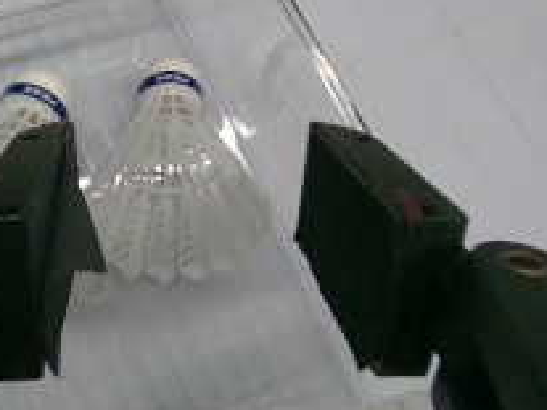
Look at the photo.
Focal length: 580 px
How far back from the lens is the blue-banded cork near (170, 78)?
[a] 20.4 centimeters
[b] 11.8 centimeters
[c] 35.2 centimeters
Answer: [a]
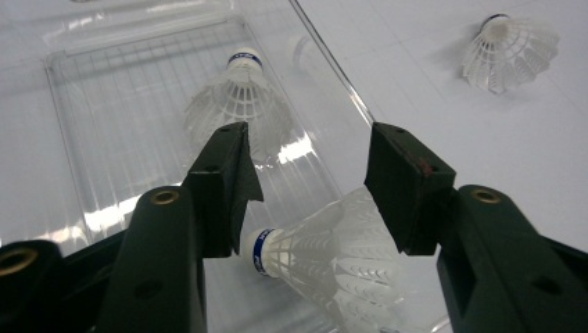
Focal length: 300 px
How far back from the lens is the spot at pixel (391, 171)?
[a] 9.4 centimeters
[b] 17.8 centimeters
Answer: [a]
